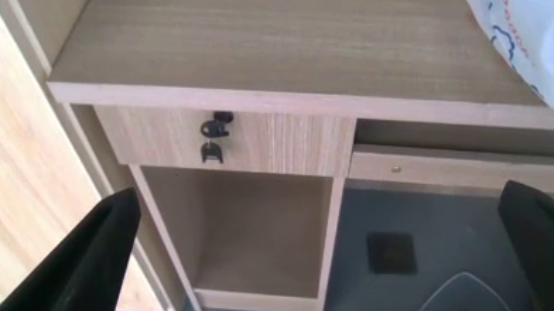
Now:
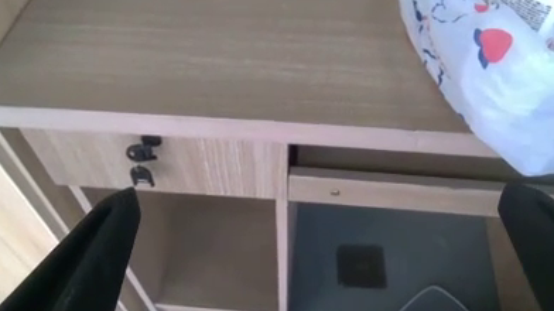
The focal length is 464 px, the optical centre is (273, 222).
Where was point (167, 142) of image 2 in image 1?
[238, 118]
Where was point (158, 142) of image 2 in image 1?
[230, 118]
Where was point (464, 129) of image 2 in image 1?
[536, 101]
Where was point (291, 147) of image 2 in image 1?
[359, 123]
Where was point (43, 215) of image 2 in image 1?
[103, 195]
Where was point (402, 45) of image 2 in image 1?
[465, 25]
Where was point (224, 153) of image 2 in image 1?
[292, 129]
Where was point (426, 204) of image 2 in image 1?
[483, 180]
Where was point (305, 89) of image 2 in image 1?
[377, 66]
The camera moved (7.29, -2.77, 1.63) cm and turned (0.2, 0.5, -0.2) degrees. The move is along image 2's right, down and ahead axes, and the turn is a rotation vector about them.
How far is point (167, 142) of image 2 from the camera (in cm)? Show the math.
Match in image 1: (238, 118)
Lens distortion: small
With the camera's turn undone = (238, 118) rotated by (-0.2, -0.5, 0.2) degrees = (234, 119)
Disparity in x = 234 - 167 = 67 px
Pixels from centre = 234 - 273 = -39 px
Depth = (focal length * move right - pixels from centre * move ahead) / disparity = (464 * 7.29 - (-39) * 1.63) / 67 = (3382.56 - (-63.57)) / 67 = 3446.13 / 67 = 51.4 cm
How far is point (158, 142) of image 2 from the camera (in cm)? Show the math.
Match in image 1: (230, 118)
Lens distortion: small
With the camera's turn undone = (230, 118) rotated by (-0.2, -0.5, 0.2) degrees = (226, 119)
Disparity in x = 226 - 158 = 68 px
Pixels from centre = 226 - 273 = -47 px
Depth = (focal length * move right - pixels from centre * move ahead) / disparity = (464 * 7.29 - (-47) * 1.63) / 68 = (3382.56 - (-76.61)) / 68 = 3459.17 / 68 = 50.9 cm
